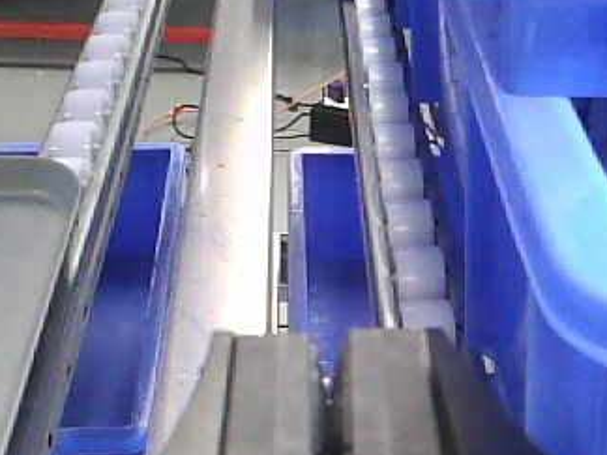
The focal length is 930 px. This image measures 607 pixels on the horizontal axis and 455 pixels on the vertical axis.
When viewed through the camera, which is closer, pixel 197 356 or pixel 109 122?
pixel 197 356

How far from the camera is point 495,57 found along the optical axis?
236 mm

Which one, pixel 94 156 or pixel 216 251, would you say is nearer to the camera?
pixel 216 251

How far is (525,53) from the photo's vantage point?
218 mm

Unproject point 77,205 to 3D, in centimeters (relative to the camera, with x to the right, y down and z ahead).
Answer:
(-10.5, -1.1, 43.3)

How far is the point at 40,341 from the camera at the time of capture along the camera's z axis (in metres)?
0.38

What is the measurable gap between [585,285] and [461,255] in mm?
253

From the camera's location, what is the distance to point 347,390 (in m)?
0.10

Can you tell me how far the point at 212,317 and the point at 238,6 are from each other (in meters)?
0.29

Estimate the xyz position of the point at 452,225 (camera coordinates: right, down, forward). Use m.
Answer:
(0.072, -0.001, 0.445)

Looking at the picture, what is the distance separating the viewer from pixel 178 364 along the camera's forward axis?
0.33 m

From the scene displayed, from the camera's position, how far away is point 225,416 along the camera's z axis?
98 mm

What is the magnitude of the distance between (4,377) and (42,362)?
0.065 ft

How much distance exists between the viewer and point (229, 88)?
0.50 m

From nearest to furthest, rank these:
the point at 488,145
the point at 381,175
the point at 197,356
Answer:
the point at 488,145, the point at 197,356, the point at 381,175

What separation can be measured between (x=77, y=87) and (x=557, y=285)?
0.43 meters

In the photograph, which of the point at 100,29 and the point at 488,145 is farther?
the point at 100,29

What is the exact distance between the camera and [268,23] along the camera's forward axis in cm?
56.3

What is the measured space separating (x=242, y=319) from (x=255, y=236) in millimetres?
50

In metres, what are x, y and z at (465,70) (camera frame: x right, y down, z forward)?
(0.047, -0.046, 0.265)

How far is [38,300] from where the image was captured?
1.296 feet

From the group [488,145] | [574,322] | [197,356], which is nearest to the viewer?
[574,322]
